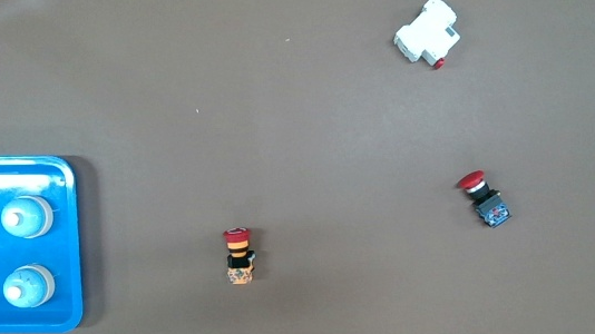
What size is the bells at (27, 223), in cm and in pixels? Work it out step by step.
Real span ≈ 6.2 cm
Endpoints: (27, 196), (27, 238)
Apparent span = 238 − 196 = 42 px
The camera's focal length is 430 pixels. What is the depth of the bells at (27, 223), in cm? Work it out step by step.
Depth = focal length × real span / apparent span = 430 × 6.2 / 42 = 63.5 cm
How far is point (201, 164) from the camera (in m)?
0.64
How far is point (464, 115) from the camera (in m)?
0.62
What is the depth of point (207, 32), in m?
0.62
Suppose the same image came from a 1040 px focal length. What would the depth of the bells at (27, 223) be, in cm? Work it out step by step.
Depth = focal length × real span / apparent span = 1040 × 6.2 / 42 = 153.5 cm
